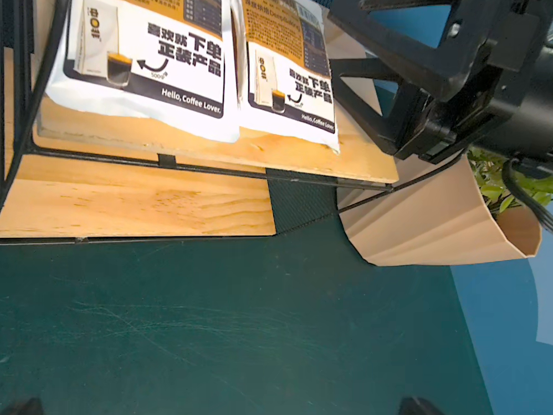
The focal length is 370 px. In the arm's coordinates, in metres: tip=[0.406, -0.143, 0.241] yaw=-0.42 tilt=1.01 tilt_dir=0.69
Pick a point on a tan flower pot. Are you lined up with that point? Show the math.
Tan flower pot: at (429, 224)
Spot straight below the gripper: (40, 360)
Gap right in the image ≈ 0.352 m
Gap up in the image ≈ 0.123 m
Image right, in the arm's axes = (cos(yaw), sin(yaw)) = (cos(-0.42), sin(-0.42)) = (0.913, -0.408)
Image up, in the arm's axes = (-sin(yaw), cos(yaw)) = (0.408, 0.913)
Move = gap right × image right + gap up × image up = 0.352 × (0.913, -0.408) + 0.123 × (0.408, 0.913) = (0.372, -0.031) m
New position = tip + move = (0.406, -0.143) + (0.372, -0.031) = (0.778, -0.174) m
Distance to move = √(0.372² + (-0.031)²) = 0.373 m
Lined up (within 0.02 m)? 0.373 ≥ 0.02, so no
